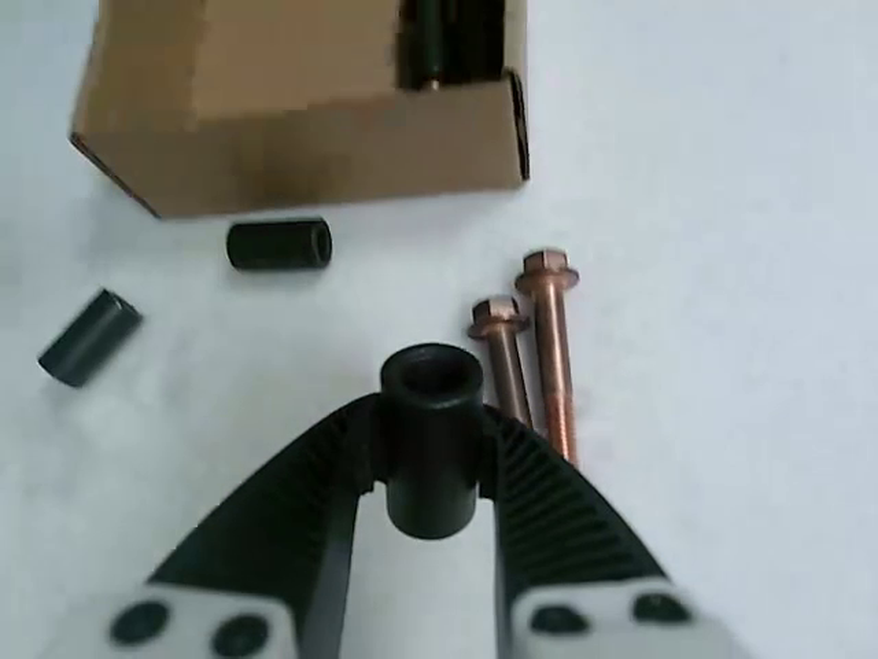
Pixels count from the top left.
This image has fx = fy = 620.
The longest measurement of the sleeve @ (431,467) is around 43 millimetres.
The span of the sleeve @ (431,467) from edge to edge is 20 millimetres.
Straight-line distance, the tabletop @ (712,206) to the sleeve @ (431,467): 147 millimetres.
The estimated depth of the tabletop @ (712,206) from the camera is 212 millimetres.
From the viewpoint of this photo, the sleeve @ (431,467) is 122 millimetres away.
